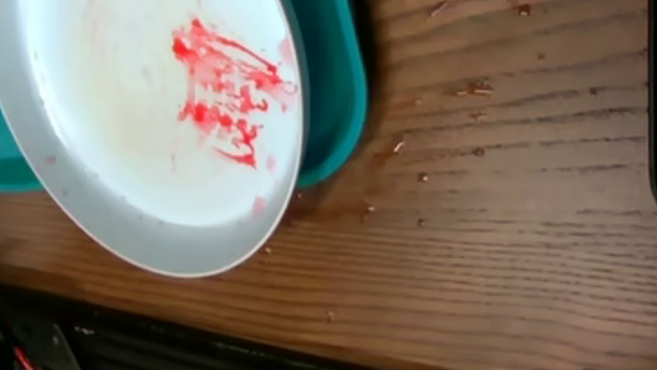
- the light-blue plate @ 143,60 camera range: 10.3 in
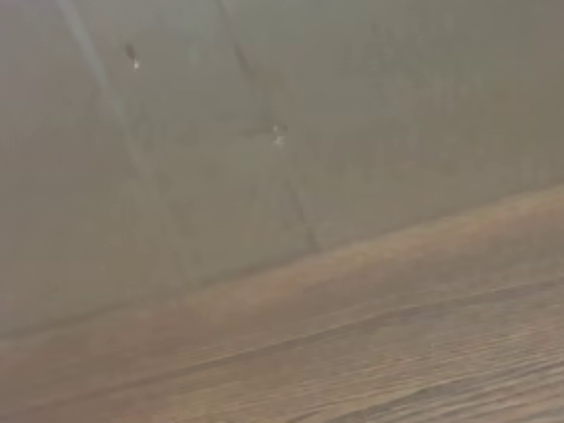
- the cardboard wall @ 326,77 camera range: 23.8 in
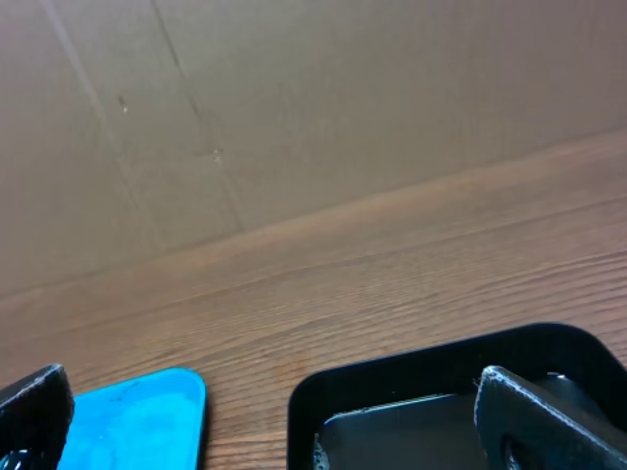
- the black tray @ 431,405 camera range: 11.4 in
